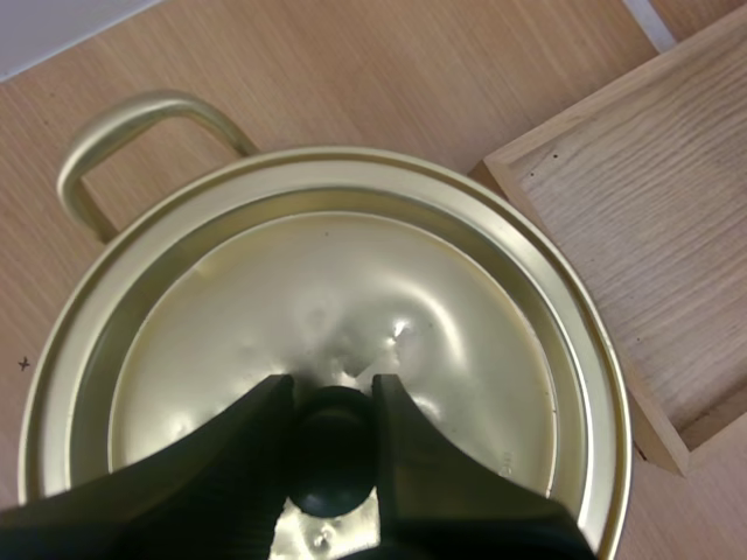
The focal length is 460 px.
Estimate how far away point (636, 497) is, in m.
0.212
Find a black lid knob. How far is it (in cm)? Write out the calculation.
Pixel: (330, 449)
Opposite edges: (311, 516), (357, 391)
Apparent size = sqrt((357 - 311)^2 + (516 - 391)^2) = 133 px
True size ≈ 3.3 cm
Distance = focal length * true size / apparent size = 460 * 3.3 / 133 = 11.4 cm
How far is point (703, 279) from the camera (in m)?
0.215
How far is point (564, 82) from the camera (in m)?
0.228
